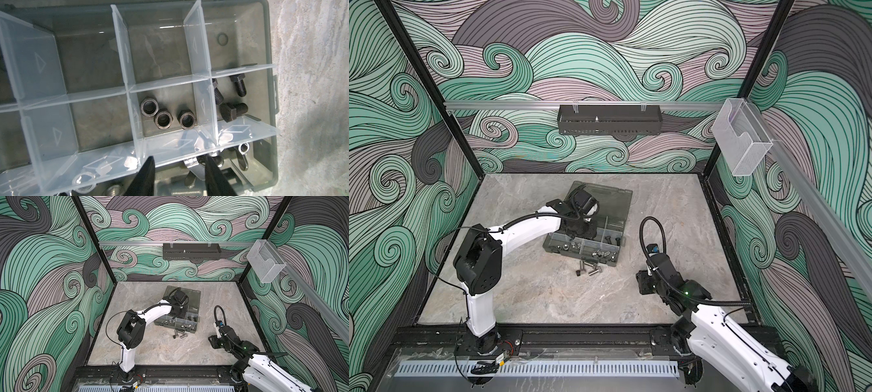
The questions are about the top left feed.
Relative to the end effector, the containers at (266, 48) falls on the right.
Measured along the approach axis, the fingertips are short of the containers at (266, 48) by 83 millimeters.
